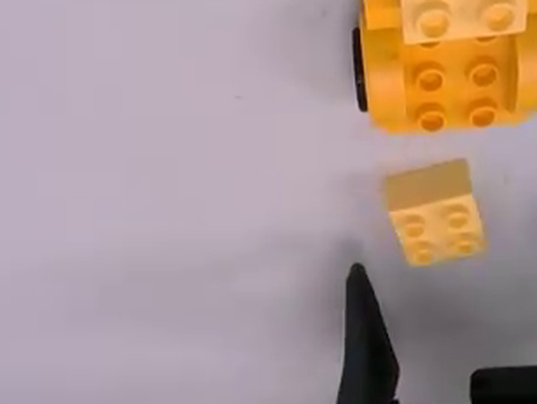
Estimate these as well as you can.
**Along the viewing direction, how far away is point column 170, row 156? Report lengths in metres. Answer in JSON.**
{"answer_m": 0.265}

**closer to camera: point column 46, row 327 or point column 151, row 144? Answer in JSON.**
{"answer": "point column 151, row 144"}

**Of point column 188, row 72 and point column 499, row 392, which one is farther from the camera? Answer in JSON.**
{"answer": "point column 499, row 392"}

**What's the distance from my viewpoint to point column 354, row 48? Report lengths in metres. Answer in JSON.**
{"answer_m": 0.212}

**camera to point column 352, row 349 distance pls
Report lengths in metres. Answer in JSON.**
{"answer_m": 0.266}

